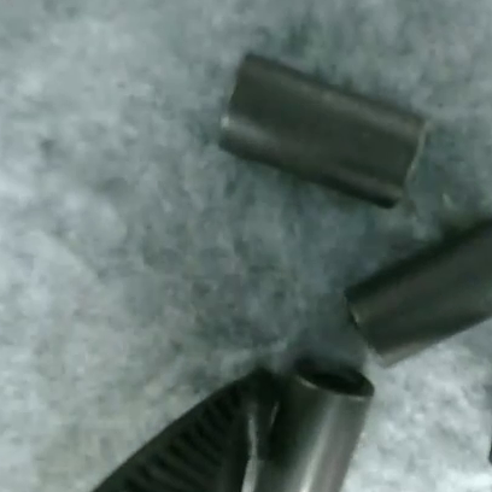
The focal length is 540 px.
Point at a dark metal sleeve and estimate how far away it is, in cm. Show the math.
Location: (352, 144)
Edge pixels: (230, 99), (412, 166)
Span in pixels = √((412 − 230)² + (166 − 99)²) = 194 px
Physical span ≈ 3.1 cm
Depth = focal length × physical span / span in pixels = 540 × 3.1 / 194 = 8.6 cm
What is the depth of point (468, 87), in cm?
9.7
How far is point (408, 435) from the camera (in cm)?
11.4
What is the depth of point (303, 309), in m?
0.106
